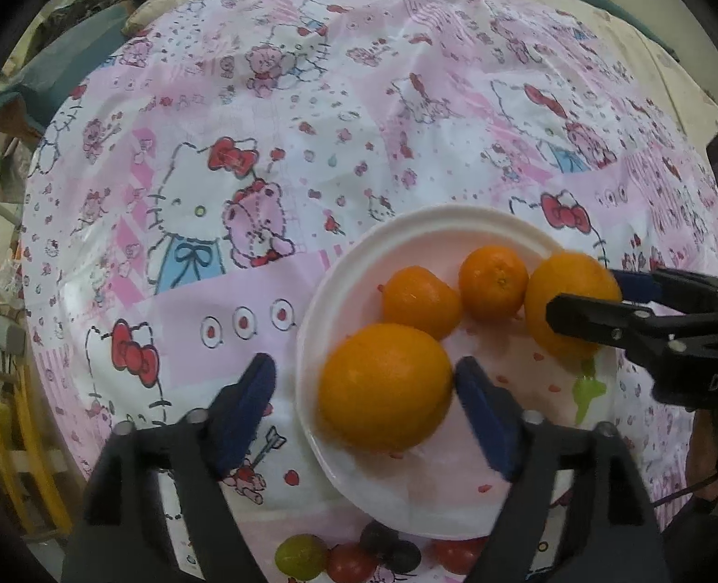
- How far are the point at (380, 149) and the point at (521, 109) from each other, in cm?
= 17.6
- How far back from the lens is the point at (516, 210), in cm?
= 17.8
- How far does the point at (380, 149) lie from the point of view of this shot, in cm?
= 17.7
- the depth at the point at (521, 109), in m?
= 0.208
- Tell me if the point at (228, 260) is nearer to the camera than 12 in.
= yes
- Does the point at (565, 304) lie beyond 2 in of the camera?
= yes
